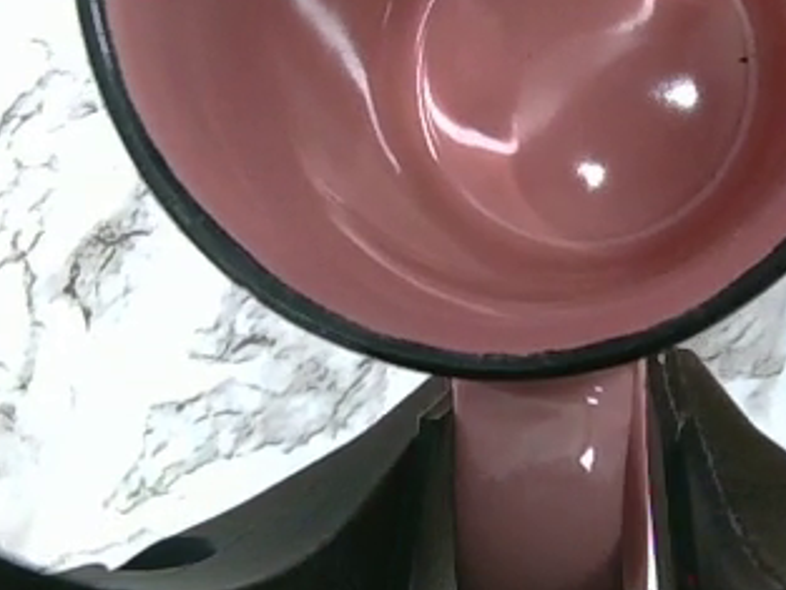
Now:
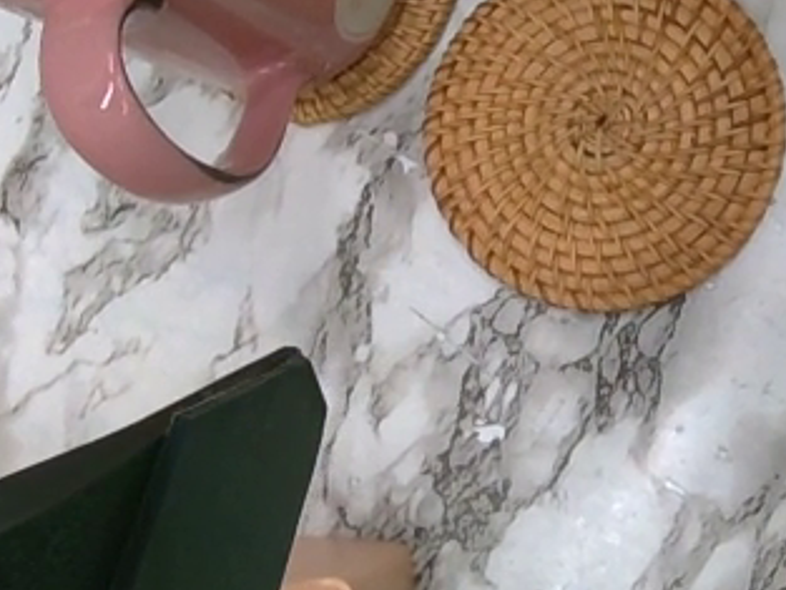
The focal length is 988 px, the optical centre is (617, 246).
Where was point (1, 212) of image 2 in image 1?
[65, 292]
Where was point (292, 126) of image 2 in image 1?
hidden
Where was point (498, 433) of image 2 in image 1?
out of view
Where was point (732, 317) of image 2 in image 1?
out of view
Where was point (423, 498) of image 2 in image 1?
out of view
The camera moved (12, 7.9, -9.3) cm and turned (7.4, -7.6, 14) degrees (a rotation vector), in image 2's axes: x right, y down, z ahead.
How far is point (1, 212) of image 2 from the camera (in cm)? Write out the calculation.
Match in image 1: (65, 292)
Lens distortion: small
With the camera's turn undone = (65, 292) rotated by (-7.4, 7.6, -14) degrees = (256, 526)
Shift in y = 526 - 212 = 314 px
Pixels from centre = 526 - 246 = 280 px
Depth = (focal length · move down - pixels from centre · move ahead) / shift = (988 · 7.9 - 280 · (-9.3)) / 314 = (7805.2 - (-2604)) / 314 = 10409.2 / 314 = 33.2 cm
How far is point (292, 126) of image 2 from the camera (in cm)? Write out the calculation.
Match in image 1: hidden, so can't triangulate
Depth by eye ≈ 31.2 cm
